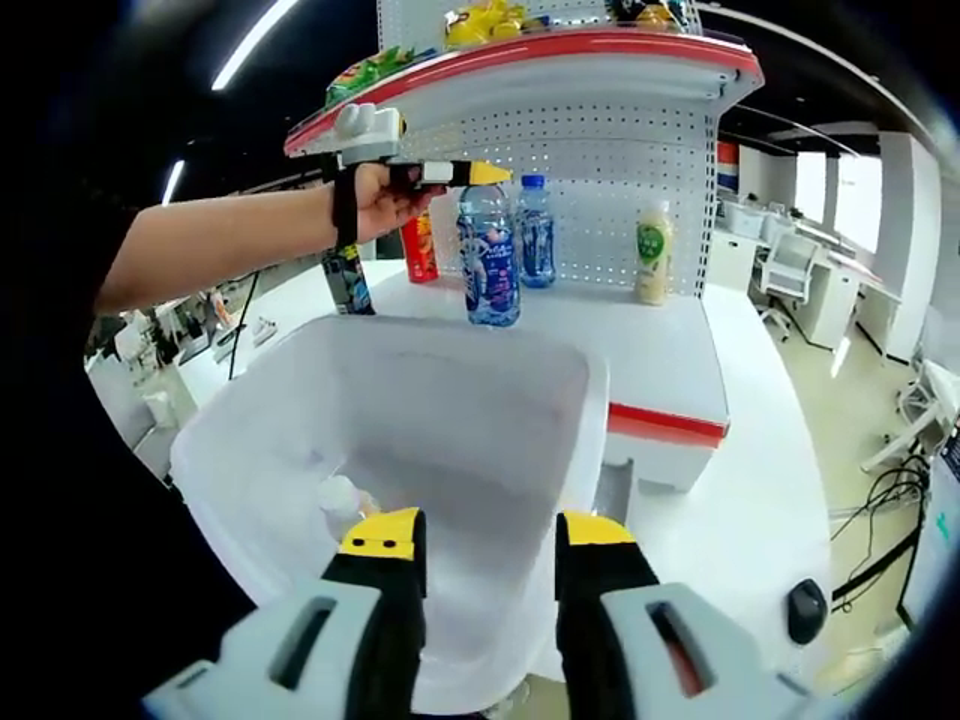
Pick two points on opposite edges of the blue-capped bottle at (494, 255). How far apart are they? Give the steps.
True span ≈ 6.2 cm
Opposite edges: (463, 259), (515, 253)
Span in the image = sqrt((515 - 463)^2 + (259 - 253)^2) = 52 px
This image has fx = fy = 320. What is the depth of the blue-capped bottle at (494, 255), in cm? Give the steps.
Depth = focal length * true span / span in the image = 320 * 6.2 / 52 = 38.2 cm
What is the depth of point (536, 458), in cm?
35.0
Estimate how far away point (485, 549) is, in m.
0.338
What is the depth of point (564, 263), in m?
0.610
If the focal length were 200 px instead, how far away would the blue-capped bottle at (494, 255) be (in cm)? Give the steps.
Depth = focal length * true span / span in the image = 200 * 6.2 / 52 = 23.8 cm
